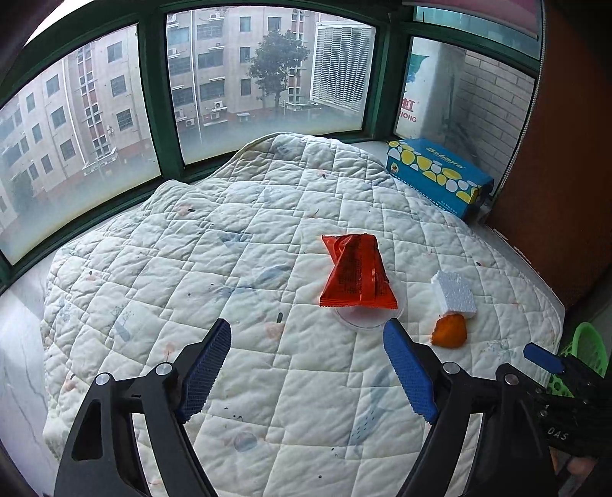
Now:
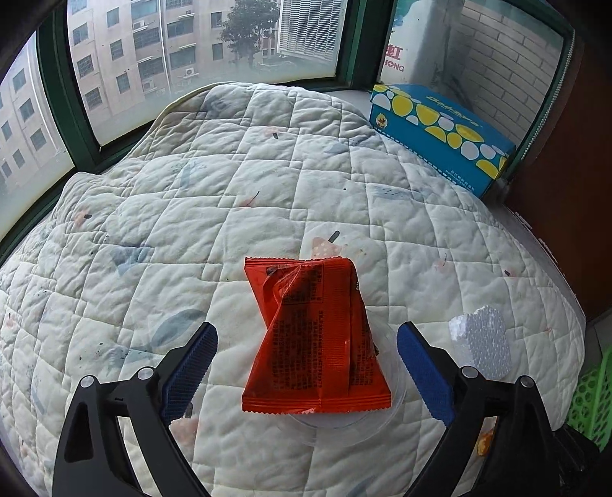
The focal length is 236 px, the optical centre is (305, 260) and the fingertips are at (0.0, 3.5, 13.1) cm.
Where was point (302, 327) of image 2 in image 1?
[352, 261]
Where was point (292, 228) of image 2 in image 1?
[340, 230]
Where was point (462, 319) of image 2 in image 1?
[436, 274]
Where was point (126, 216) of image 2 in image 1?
[227, 214]
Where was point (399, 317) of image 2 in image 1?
[401, 277]
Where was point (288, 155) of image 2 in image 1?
[333, 189]
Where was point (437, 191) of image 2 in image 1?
[429, 214]
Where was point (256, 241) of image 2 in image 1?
[320, 235]
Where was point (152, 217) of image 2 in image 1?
[247, 217]
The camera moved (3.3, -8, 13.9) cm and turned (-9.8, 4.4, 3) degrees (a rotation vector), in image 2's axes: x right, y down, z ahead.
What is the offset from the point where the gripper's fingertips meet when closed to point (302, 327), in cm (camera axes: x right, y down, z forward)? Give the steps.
Match in image 1: (352, 261)
Lens distortion: small
With the camera's turn undone = (352, 261) rotated by (9.8, -4.4, -3) degrees = (333, 218)
Disparity in y = 218 − 327 = -109 px
Pixels from centre = 218 − 260 = -42 px
Depth = (focal length × move down − pixels from centre × move ahead) / disparity = (236 × (-8) − (-42) × 13.9) / (-109) = (-1888 − (-583.8)) / (-109) = -1304.2 / (-109) = 12.0 cm
Right of the camera = (x − centre x) × depth / focal length = (302 − 305) × 12.0 / 236 = -0.2 cm
Down from the camera = (y − centre y) × depth / focal length = (327 − 260) × 12.0 / 236 = 3.4 cm
From the fingertips = (right, down, depth) − fingertips = (-0.2, 3.4, 12.0) − (0.0, 3.5, 13.1) = (-0.2, -0.1, -1.1) cm
Would closing now pinch that exact spot? yes
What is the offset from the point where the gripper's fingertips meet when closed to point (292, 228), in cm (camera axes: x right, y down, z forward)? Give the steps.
Match in image 1: (340, 230)
Lens distortion: small
With the camera's turn undone = (340, 230) rotated by (9.8, -4.4, -3) degrees = (320, 187)
Disparity in y = 187 − 228 = -41 px
Pixels from centre = 187 − 260 = -73 px
Depth = (focal length × move down − pixels from centre × move ahead) / disparity = (236 × (-8) − (-73) × 13.9) / (-41) = (-1888 − (-1014.7)) / (-41) = -873.3 / (-41) = 21.3 cm
Right of the camera = (x − centre x) × depth / focal length = (292 − 305) × 21.3 / 236 = -1.2 cm
Down from the camera = (y − centre y) × depth / focal length = (228 − 260) × 21.3 / 236 = -2.9 cm
From the fingertips = (right, down, depth) − fingertips = (-1.2, -2.9, 21.3) − (0.0, 3.5, 13.1) = (-1.2, -6.4, 8.2) cm
Would closing now pinch that exact spot? no
